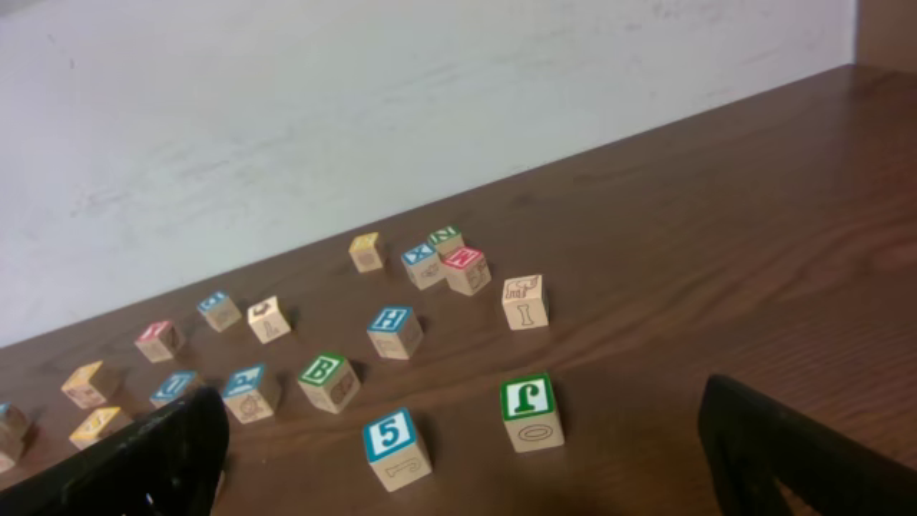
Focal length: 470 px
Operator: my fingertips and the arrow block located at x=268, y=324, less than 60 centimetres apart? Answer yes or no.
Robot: Yes.
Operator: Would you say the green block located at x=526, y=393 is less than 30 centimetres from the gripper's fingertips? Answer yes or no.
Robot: Yes.
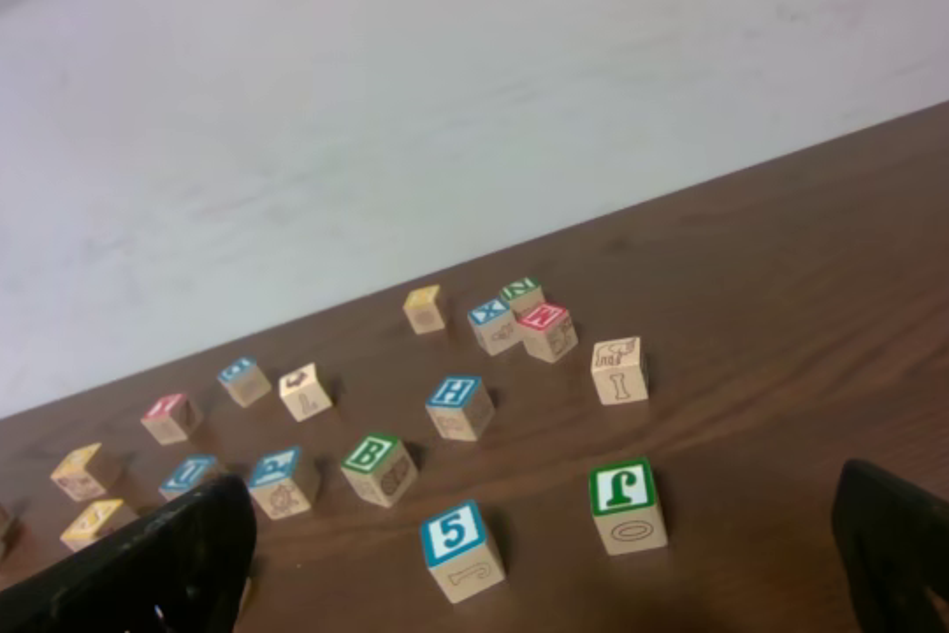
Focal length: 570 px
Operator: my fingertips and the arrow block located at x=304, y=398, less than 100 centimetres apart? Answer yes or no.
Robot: Yes.
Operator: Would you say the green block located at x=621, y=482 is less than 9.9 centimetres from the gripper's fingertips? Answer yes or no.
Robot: No.
